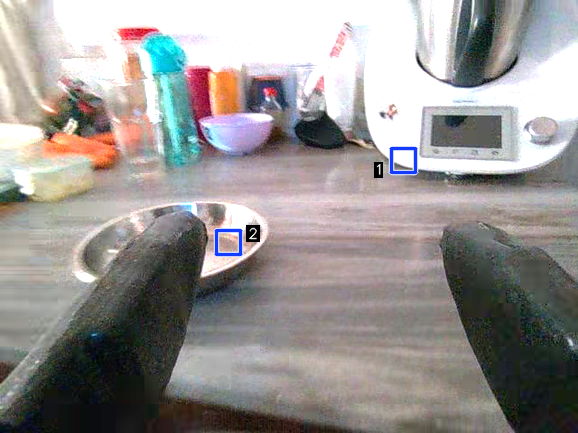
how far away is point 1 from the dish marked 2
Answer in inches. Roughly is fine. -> 11 inches.
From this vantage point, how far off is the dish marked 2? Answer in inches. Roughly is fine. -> 12 inches.
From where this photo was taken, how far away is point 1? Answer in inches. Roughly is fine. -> 19 inches.
